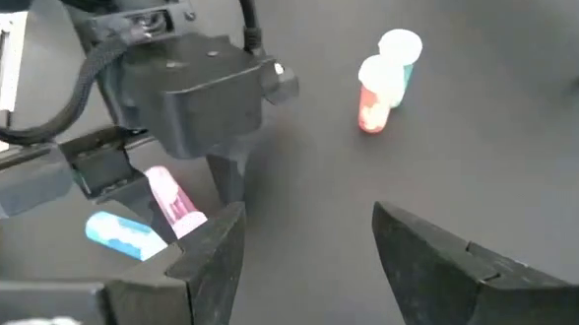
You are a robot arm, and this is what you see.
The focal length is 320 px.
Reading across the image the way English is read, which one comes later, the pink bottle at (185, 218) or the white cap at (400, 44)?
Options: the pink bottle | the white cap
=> the white cap
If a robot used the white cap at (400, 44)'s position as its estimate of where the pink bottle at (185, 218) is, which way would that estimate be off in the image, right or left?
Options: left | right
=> right
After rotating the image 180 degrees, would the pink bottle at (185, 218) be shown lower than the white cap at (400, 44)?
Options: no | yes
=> no
